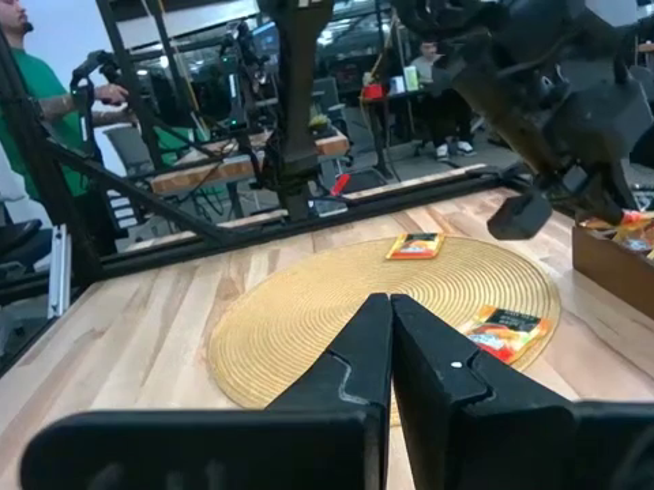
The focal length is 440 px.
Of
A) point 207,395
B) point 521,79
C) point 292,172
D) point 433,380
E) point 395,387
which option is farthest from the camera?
point 292,172

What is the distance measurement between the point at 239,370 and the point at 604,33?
1.326 ft

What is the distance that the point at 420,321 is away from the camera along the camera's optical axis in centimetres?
8.6

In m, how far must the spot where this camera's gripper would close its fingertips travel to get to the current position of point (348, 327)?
0.026

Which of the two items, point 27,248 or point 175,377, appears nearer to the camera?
point 175,377

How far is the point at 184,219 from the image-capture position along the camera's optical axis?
2.473 ft

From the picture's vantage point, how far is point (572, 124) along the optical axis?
13.05 inches

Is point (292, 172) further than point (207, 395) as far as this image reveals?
Yes

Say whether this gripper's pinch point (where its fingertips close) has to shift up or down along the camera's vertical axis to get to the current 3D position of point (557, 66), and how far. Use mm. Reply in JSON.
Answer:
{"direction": "up", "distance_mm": 151}

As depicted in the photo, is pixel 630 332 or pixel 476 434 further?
pixel 630 332

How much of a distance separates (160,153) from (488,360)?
200.4 centimetres

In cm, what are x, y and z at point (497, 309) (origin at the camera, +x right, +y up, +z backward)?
(16.5, -6.2, -41.5)

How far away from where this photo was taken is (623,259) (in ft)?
1.228

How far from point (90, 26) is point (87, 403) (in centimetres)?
383.7

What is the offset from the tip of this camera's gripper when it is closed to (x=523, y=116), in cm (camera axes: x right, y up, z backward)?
(14.0, 12.1, -23.3)

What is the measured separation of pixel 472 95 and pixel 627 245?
0.671 ft

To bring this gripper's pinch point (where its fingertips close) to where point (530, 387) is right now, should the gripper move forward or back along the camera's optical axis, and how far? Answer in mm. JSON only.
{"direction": "back", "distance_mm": 48}

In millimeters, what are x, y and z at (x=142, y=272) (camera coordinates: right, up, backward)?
(-312, -48, -771)

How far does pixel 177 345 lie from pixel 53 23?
3.888 metres

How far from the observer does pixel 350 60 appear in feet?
14.084

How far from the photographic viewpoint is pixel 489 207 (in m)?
0.685

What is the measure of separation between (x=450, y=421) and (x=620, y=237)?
0.435 m

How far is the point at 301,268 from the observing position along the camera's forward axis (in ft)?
2.039

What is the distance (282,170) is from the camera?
0.714 m

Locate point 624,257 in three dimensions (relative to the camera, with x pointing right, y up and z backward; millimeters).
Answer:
(263, -11, -372)

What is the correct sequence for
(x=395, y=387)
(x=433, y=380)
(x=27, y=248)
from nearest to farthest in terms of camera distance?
(x=433, y=380)
(x=395, y=387)
(x=27, y=248)

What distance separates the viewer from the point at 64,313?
0.669 m
